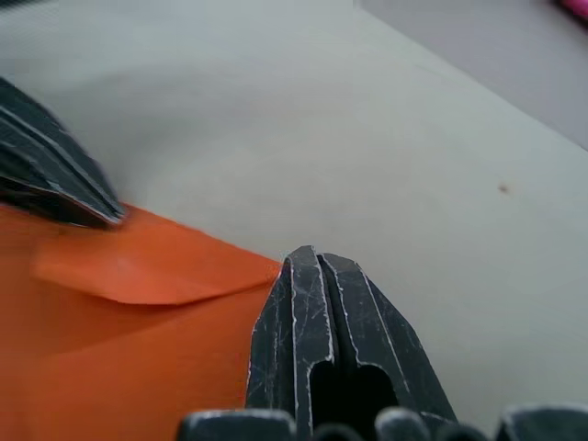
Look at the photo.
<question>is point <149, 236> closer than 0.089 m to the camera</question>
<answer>No.</answer>
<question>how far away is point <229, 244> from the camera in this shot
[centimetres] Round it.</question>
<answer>Roughly 12 cm.</answer>
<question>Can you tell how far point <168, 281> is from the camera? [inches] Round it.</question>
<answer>Roughly 4 in.</answer>
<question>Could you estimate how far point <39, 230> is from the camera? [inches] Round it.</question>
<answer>Roughly 5 in.</answer>
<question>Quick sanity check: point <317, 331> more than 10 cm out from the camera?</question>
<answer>No.</answer>
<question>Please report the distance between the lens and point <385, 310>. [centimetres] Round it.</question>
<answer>Roughly 7 cm.</answer>
